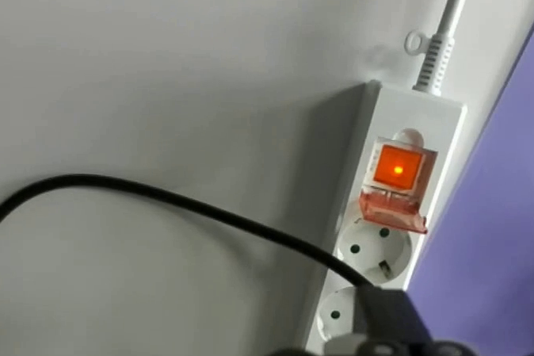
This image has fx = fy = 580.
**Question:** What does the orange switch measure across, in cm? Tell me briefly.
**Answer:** Close to 2.2 cm.

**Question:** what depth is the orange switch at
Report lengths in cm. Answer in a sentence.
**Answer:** That's 30.0 cm.

